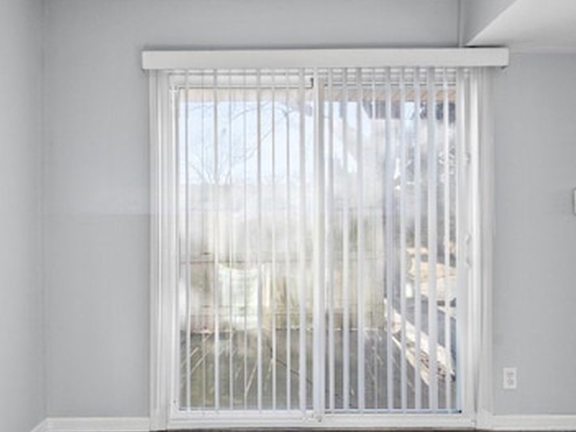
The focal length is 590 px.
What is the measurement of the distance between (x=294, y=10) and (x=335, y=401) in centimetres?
234

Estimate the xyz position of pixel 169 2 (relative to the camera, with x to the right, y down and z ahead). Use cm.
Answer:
(-71, -127, 352)

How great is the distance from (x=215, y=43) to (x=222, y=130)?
1.73ft

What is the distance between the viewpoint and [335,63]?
342 cm

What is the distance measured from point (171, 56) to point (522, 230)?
2.30m

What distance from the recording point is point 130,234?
350 cm

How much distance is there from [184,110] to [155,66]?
0.98 feet

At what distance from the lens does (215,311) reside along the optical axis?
11.4 feet

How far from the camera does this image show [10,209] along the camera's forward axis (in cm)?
305

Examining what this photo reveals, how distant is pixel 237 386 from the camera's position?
137 inches

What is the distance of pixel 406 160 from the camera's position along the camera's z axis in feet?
11.5

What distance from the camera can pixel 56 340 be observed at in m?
3.48

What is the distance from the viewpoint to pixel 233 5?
3.52 metres

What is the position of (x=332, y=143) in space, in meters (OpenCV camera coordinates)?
(0.26, -0.43, 3.51)

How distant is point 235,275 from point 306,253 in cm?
44

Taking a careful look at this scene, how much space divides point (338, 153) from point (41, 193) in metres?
1.77

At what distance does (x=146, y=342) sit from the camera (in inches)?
138

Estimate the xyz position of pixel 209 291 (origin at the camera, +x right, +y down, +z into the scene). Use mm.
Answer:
(-467, 448, 3489)
